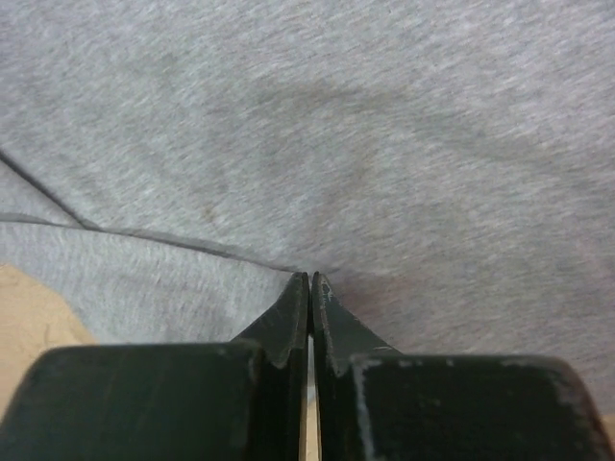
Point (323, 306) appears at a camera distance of 10.5 centimetres.
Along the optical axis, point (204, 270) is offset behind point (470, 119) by 3.5 centimetres.
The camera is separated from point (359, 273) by 16.6 centimetres.
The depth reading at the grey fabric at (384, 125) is 14.7 centimetres.
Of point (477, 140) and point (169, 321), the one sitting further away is point (169, 321).
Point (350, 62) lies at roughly 14.3 centimetres from the camera.
